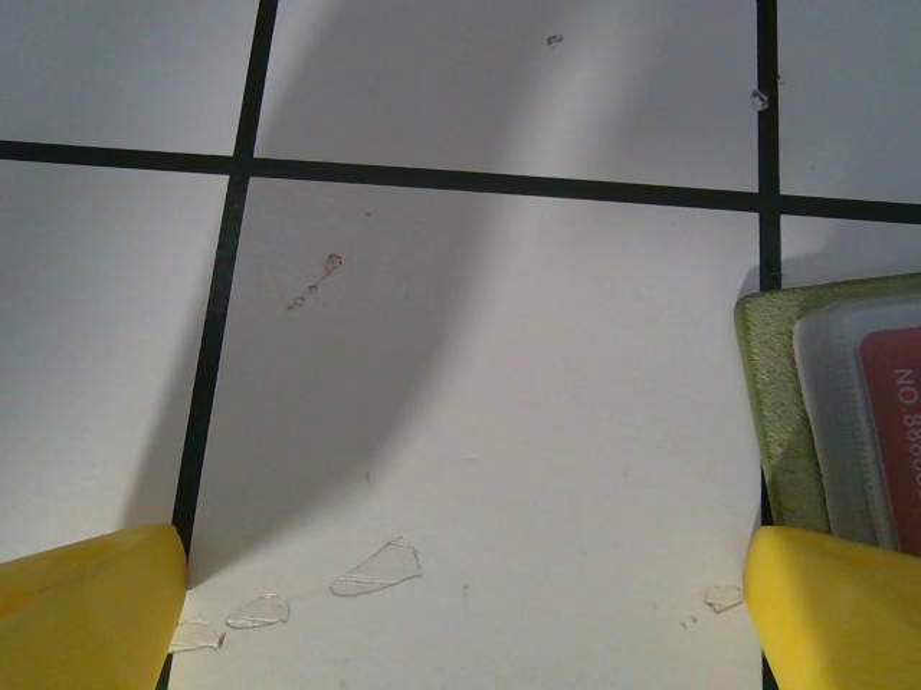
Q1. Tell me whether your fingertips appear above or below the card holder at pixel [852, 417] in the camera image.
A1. below

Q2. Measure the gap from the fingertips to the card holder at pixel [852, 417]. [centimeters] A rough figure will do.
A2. ~7 centimeters

